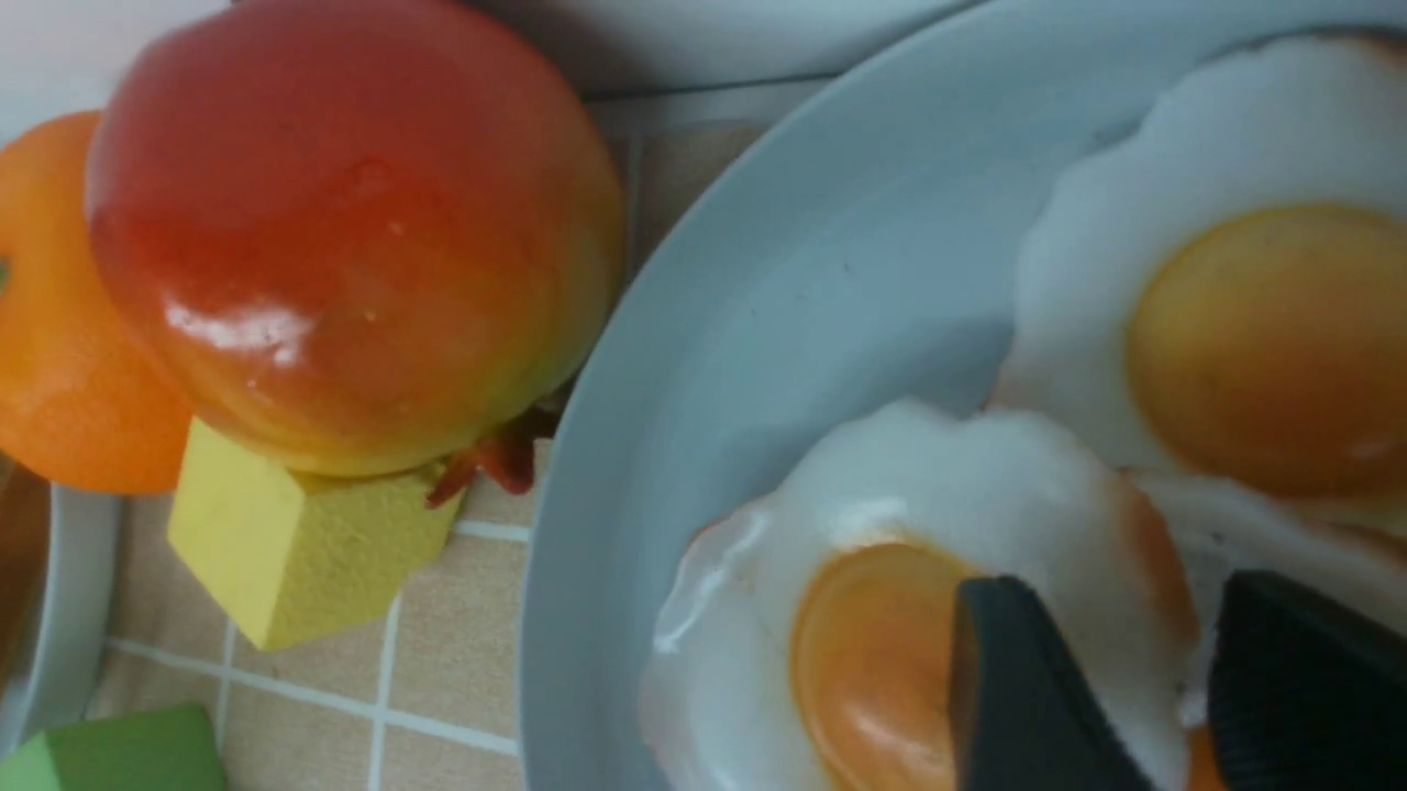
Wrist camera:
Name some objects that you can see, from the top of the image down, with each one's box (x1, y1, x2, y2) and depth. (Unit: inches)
1. light blue plate: [519, 0, 1407, 791]; 6.1 in
2. fried egg: [991, 36, 1407, 523]; 5.0 in
3. orange fruit: [0, 111, 191, 494]; 7.1 in
4. fried egg: [639, 400, 1199, 791]; 5.5 in
5. yellow block: [168, 421, 462, 650]; 6.7 in
6. light blue plate: [0, 486, 122, 759]; 9.4 in

